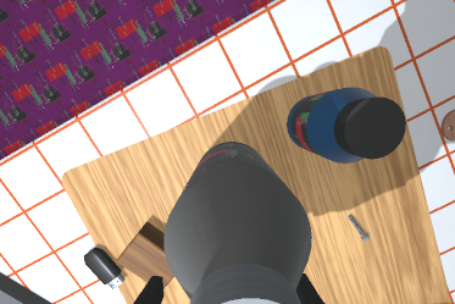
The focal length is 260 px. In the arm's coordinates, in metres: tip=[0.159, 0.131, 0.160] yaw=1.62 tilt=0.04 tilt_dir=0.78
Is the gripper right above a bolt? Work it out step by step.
Bolt: at (359, 228)
Where the gripper would land: (227, 229)
Gap right in the picture ≈ 0.116 m
Gap up in the picture ≈ -0.001 m
Picture right, in the arm's axes = (cos(yaw), sin(yaw)) = (cos(1.62), sin(1.62)) = (-0.049, 0.999)
Picture up, in the arm's axes = (-sin(yaw), cos(yaw)) = (-0.999, -0.049)
Move = gap right × picture right + gap up × picture up = 0.116 × (-0.049, 0.999) + (-0.001) × (-0.999, -0.049) = (-0.005, 0.116) m
New position = tip + move = (0.159, 0.131) + (-0.005, 0.116) = (0.154, 0.247) m
Length of the move = √((-0.005)² + 0.116²) = 0.116 m
Lined up (within 0.02 m)? 0.116 ≥ 0.02, so no
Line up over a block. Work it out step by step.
Block: at (146, 255)
Where the gripper would land: (227, 229)
Gap right in the picture ≈ -0.065 m
Gap up in the picture ≈ -0.008 m
Picture right, in the arm's axes = (cos(yaw), sin(yaw)) = (cos(1.62), sin(1.62)) = (-0.049, 0.999)
Picture up, in the arm's axes = (-sin(yaw), cos(yaw)) = (-0.999, -0.049)
Move = gap right × picture right + gap up × picture up = -0.065 × (-0.049, 0.999) + (-0.008) × (-0.999, -0.049) = (0.011, -0.065) m
New position = tip + move = (0.159, 0.131) + (0.011, -0.065) = (0.170, 0.066) m
Length of the move = √(0.011² + (-0.065)²) = 0.066 m
Already lined up (within 0.02 m)? 0.066 ≥ 0.02, so no
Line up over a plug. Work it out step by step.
Plug: at (104, 267)
Where the gripper would land: (227, 229)
Gap right in the picture ≈ -0.108 m
Gap up in the picture ≈ -0.027 m
Picture right, in the arm's axes = (cos(yaw), sin(yaw)) = (cos(1.62), sin(1.62)) = (-0.049, 0.999)
Picture up, in the arm's axes = (-sin(yaw), cos(yaw)) = (-0.999, -0.049)
Move = gap right × picture right + gap up × picture up = -0.108 × (-0.049, 0.999) + (-0.027) × (-0.999, -0.049) = (0.032, -0.107) m
New position = tip + move = (0.159, 0.131) + (0.032, -0.107) = (0.191, 0.024) m
Length of the move = √(0.032² + (-0.107)²) = 0.112 m
Already lined up (within 0.02 m)? 0.112 ≥ 0.02, so no
